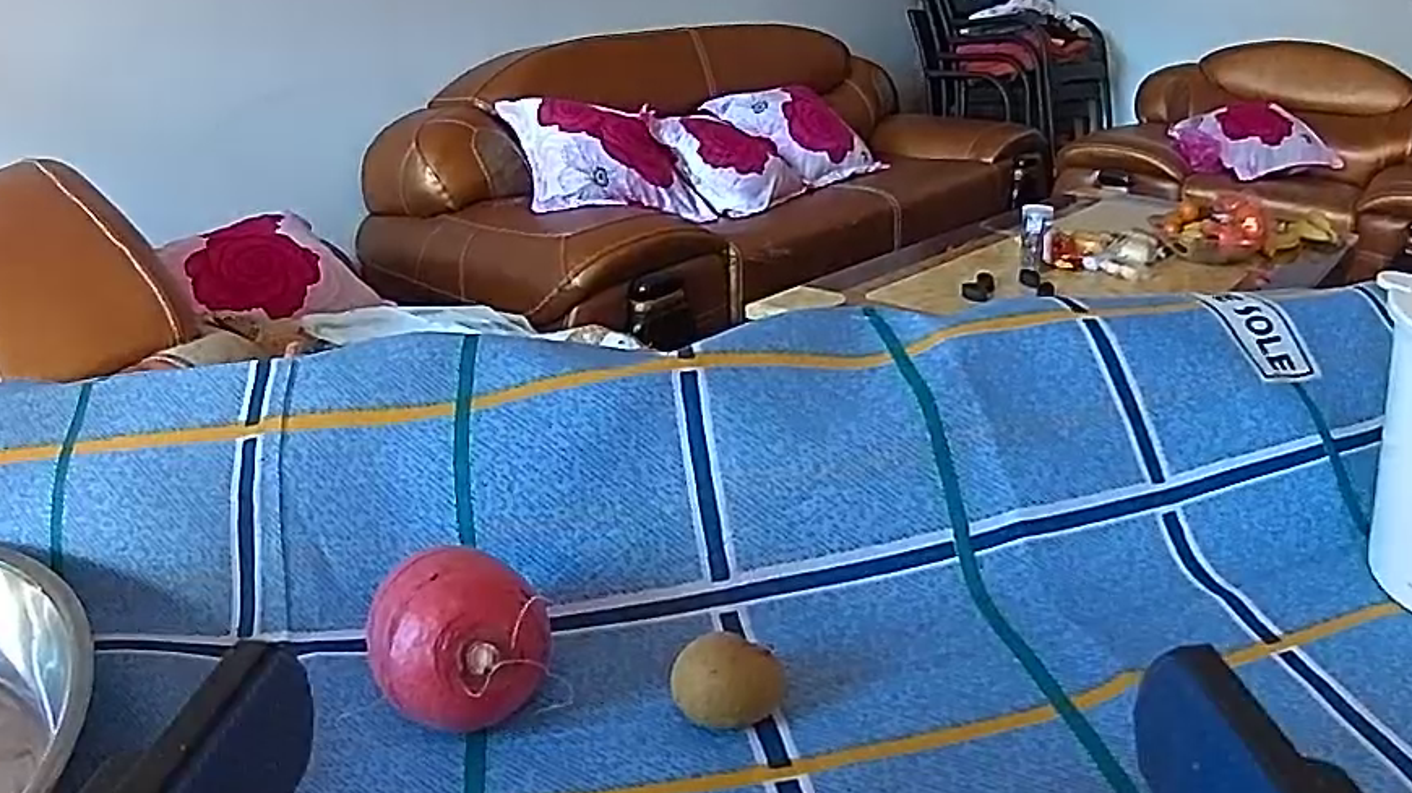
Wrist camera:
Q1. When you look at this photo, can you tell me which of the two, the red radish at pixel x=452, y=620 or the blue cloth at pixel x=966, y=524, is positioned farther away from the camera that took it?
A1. Looks like the blue cloth.

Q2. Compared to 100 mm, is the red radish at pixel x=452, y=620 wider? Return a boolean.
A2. false

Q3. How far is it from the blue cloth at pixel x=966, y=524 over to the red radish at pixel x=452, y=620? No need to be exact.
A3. 166 mm

